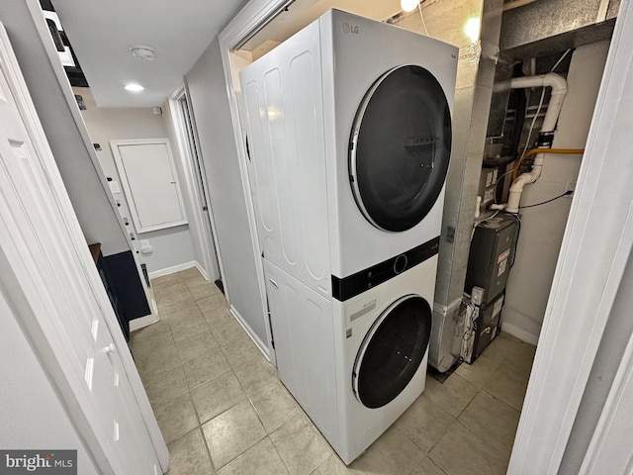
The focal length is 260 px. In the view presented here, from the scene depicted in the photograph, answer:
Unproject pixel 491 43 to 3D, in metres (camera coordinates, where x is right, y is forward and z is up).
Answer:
(0.82, 1.22, 0.92)

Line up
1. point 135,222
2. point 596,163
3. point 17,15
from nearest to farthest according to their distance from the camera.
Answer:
point 596,163 < point 17,15 < point 135,222

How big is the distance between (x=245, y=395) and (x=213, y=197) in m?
1.60

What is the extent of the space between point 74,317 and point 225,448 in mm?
1168

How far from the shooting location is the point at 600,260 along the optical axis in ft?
1.42

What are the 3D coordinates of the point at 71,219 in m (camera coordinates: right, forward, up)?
(-1.04, 1.10, 0.08)

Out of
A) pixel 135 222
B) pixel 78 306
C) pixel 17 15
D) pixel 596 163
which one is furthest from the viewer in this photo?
pixel 135 222

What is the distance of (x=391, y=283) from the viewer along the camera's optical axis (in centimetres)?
112

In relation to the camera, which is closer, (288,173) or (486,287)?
(288,173)

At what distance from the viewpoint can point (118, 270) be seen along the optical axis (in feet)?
7.20

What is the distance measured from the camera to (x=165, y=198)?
341cm

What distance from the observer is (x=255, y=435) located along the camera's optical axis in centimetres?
149

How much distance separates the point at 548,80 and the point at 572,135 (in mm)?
360

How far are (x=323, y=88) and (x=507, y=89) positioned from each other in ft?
4.79

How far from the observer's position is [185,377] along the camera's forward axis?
194 cm

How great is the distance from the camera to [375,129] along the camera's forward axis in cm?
86

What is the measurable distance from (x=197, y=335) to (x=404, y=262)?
2.08 metres

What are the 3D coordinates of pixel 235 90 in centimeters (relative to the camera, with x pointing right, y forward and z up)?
(-44, 140, 80)

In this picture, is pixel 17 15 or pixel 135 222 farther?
pixel 135 222

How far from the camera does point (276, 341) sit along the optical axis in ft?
5.50

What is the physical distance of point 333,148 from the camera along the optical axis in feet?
2.69

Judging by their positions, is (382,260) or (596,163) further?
(382,260)

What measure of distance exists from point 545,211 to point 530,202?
4.1 inches
